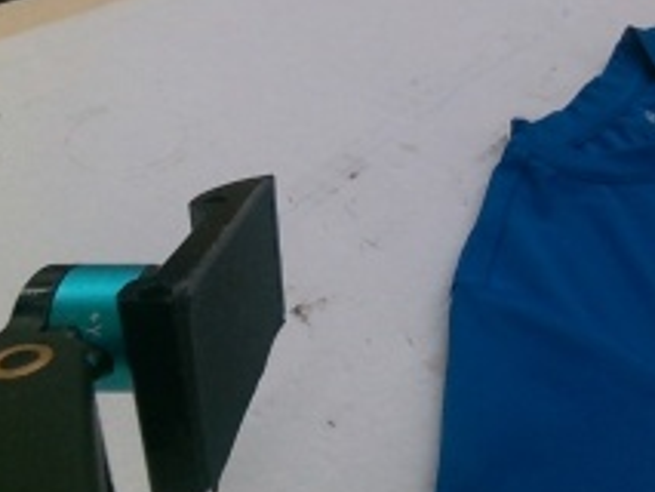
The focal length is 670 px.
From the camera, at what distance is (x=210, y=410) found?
0.268 ft

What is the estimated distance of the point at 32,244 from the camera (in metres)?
0.259

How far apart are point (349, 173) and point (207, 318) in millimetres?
209

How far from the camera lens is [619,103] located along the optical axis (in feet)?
1.031

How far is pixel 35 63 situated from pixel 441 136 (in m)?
0.207

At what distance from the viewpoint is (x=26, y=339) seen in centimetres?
7.6

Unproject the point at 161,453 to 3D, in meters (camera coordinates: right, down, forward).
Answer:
(-0.019, 0.024, 0.081)

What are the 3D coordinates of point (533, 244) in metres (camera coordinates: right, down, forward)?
(0.079, -0.001, 0.248)

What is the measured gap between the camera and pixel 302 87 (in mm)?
334

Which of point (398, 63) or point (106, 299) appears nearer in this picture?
point (106, 299)

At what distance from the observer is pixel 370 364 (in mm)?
216

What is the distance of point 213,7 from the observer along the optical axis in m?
0.395

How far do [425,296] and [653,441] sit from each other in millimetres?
87

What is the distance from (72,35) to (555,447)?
0.321m

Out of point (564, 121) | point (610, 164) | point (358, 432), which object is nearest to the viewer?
point (358, 432)

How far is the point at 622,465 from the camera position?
185 millimetres

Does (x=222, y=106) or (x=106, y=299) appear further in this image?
(x=222, y=106)

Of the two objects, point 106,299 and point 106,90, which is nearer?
point 106,299

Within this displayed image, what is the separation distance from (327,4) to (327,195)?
178 mm

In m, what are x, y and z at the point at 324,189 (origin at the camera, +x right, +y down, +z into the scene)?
(0.000, -0.024, 0.279)

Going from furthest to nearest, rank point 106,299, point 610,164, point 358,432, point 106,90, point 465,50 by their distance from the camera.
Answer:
point 465,50 > point 106,90 > point 610,164 > point 358,432 > point 106,299

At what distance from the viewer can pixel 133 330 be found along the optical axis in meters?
0.077
